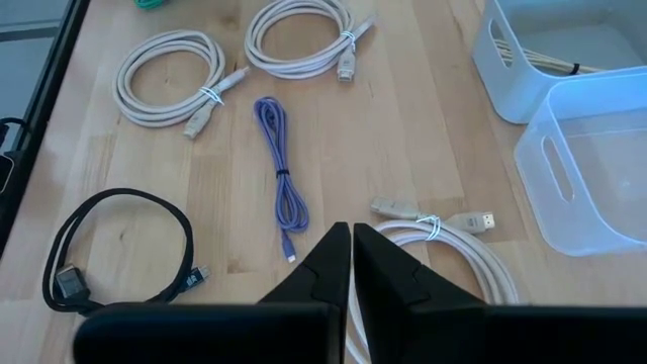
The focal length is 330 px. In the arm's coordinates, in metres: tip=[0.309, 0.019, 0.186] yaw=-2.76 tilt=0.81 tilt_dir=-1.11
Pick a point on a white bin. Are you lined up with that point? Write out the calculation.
White bin: at (562, 153)
Where the gripper would land, going straight down: (353, 300)
Offset right in the image ≈ 0.171 m
Offset up in the image ≈ 0.103 m
Image right, in the arm's axes = (cos(yaw), sin(yaw)) = (cos(-2.76), sin(-2.76)) = (-0.928, -0.372)
Image up, in the arm's axes = (-sin(yaw), cos(yaw)) = (0.372, -0.928)
Move = offset right × image right + offset up × image up = 0.171 × (-0.928, -0.372) + 0.103 × (0.372, -0.928) = (-0.120, -0.159) m
Goal = tip + move = (0.309, 0.019) + (-0.120, -0.159) = (0.189, -0.140) m
Length of the move = √((-0.120)² + (-0.159)²) = 0.199 m
Lined up (within 0.02 m)? 0.199 ≥ 0.02, so no
